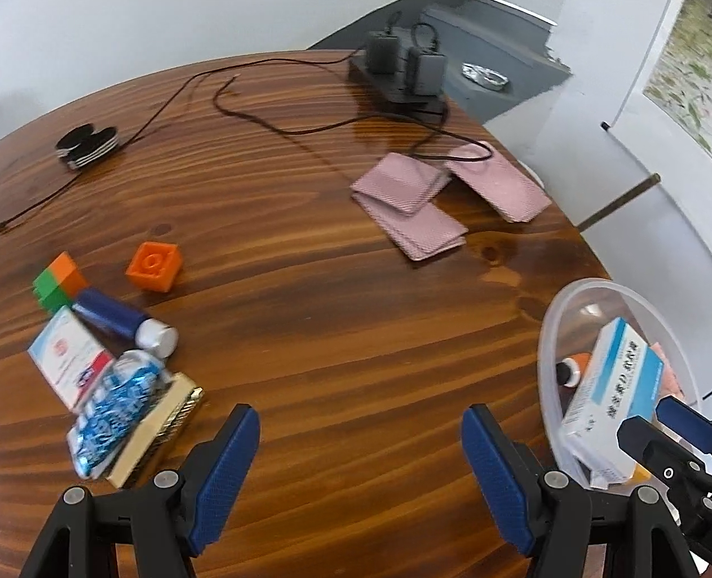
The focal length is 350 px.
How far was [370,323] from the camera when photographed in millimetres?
240

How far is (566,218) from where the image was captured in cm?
35.8

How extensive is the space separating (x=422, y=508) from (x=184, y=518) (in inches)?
6.19

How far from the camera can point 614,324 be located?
209 mm

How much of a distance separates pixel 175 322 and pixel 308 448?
12.8cm

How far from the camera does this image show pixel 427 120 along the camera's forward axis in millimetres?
433

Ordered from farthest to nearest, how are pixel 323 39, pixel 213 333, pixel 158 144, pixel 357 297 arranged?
pixel 323 39, pixel 158 144, pixel 357 297, pixel 213 333

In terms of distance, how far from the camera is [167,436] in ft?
0.531

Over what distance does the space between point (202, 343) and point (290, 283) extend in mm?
77

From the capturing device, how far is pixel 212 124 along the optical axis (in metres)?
0.382

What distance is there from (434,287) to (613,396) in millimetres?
159

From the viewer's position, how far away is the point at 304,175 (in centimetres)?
33.0

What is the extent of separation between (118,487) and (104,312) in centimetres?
11.6

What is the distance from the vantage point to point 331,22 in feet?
4.701

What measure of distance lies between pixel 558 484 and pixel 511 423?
160 millimetres

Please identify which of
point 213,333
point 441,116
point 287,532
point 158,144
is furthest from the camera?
point 441,116

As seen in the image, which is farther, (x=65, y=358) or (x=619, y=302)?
(x=619, y=302)

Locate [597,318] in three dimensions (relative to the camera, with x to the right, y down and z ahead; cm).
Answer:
(22.1, 2.2, 26.1)

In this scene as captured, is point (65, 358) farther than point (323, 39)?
No

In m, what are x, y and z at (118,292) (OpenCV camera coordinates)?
(-0.188, -0.002, 0.228)

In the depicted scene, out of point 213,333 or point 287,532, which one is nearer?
point 287,532

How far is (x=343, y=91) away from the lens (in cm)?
47.1

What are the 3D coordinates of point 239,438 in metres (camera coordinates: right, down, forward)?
(-0.035, 0.044, 0.092)
